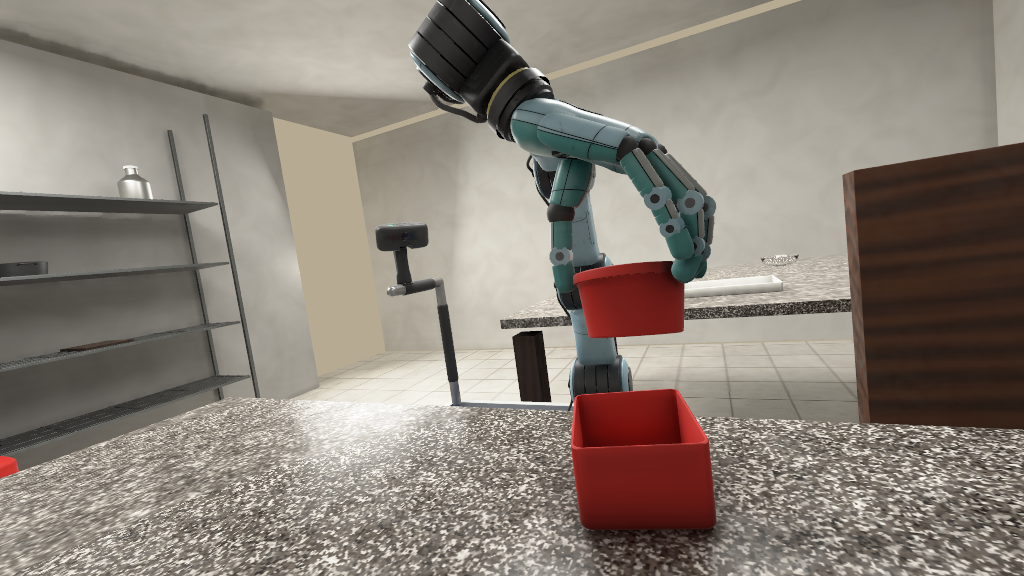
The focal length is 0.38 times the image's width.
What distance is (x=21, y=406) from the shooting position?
2.620 metres

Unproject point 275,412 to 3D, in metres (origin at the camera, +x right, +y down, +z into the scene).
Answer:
(-0.493, 0.260, 0.873)

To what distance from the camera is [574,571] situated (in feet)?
1.115

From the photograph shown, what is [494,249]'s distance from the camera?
5159mm

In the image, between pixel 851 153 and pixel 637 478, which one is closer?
pixel 637 478

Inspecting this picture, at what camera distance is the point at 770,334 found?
4.044 metres

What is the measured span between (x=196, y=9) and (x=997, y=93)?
5752 millimetres

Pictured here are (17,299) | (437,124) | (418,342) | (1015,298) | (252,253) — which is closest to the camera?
(1015,298)

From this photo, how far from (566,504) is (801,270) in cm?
208.8

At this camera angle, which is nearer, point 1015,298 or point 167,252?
point 1015,298

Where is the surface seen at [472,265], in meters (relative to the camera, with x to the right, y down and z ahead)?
(-0.502, -0.286, 5.318)

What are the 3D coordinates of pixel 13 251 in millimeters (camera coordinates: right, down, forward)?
(-3149, -231, 2645)

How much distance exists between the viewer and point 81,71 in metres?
3.016

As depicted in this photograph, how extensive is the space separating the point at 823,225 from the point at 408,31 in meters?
3.955

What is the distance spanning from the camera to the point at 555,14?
342.4 cm

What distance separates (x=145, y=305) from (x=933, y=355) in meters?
4.341

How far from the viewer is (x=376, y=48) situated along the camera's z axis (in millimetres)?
3578

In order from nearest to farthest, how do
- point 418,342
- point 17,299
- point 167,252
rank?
point 17,299 → point 167,252 → point 418,342

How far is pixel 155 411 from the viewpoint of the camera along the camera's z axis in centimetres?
323.7

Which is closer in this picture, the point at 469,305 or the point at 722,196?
the point at 722,196

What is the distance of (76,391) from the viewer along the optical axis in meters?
2.849

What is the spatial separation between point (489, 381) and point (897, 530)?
3.721m

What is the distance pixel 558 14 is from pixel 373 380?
392.5 centimetres
